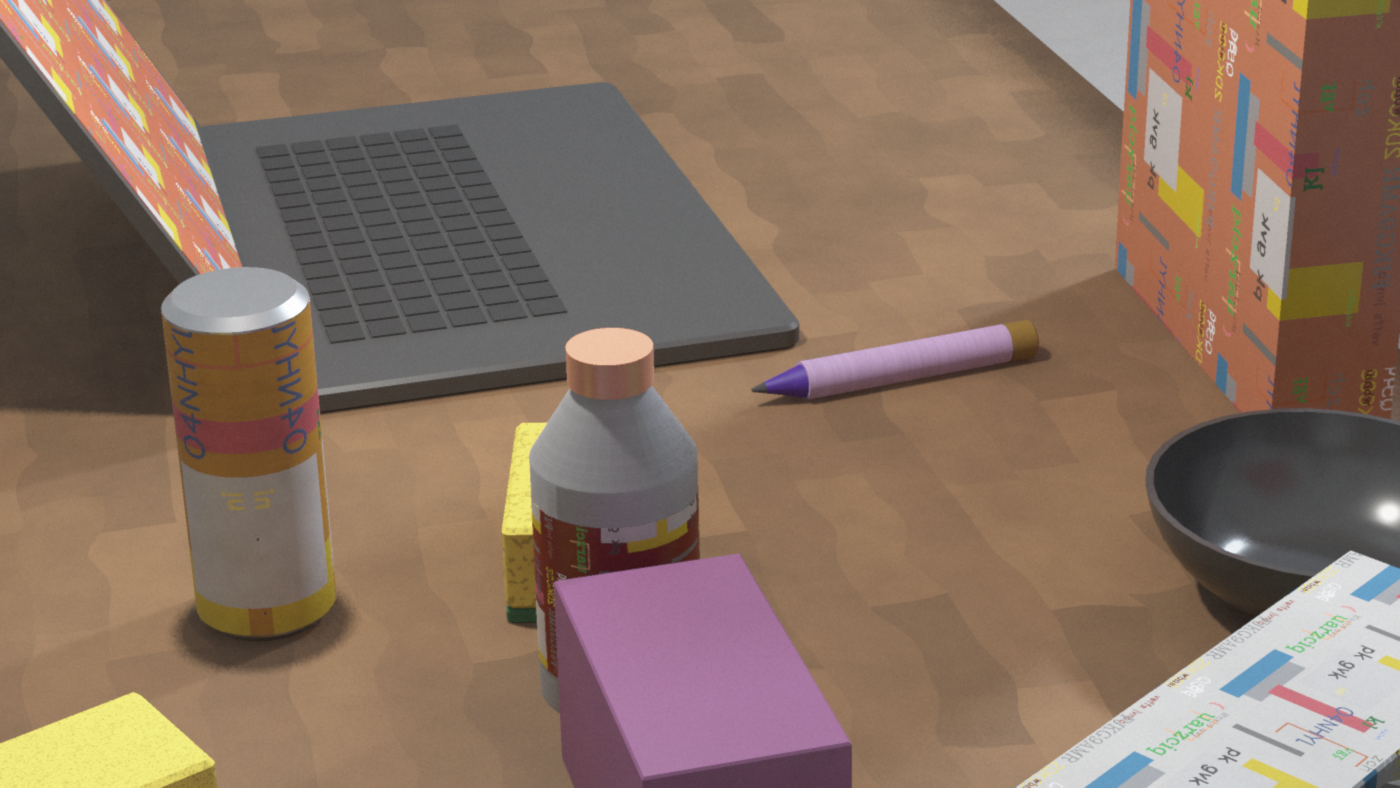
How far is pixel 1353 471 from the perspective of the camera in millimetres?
1043

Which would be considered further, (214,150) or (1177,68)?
(214,150)

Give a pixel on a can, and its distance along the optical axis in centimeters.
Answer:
[250,451], 94.6 centimeters

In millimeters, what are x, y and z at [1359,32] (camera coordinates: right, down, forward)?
(262, -143, 1038)

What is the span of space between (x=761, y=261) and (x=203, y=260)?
0.954ft

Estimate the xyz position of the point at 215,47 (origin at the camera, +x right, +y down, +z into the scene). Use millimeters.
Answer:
(-299, -214, 1615)

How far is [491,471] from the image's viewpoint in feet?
3.627

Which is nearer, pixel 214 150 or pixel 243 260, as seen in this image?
pixel 243 260

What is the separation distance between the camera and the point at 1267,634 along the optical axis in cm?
66.9

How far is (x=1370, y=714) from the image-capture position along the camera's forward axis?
2.084 feet

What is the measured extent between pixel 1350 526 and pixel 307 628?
0.410 meters

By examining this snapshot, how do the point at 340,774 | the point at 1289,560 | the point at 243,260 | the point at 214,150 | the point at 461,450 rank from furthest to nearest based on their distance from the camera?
the point at 214,150
the point at 243,260
the point at 461,450
the point at 1289,560
the point at 340,774

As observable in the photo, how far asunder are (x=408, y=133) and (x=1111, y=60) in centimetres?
299.0

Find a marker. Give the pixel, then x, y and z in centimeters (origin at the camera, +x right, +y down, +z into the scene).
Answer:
(905,361), at (9.2, -1.4, 116.6)

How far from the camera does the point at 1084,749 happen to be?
2.046 feet

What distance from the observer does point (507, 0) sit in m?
1.691

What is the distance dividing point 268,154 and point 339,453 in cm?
33.6

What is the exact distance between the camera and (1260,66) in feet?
3.545

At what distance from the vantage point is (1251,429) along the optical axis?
104.5 centimetres
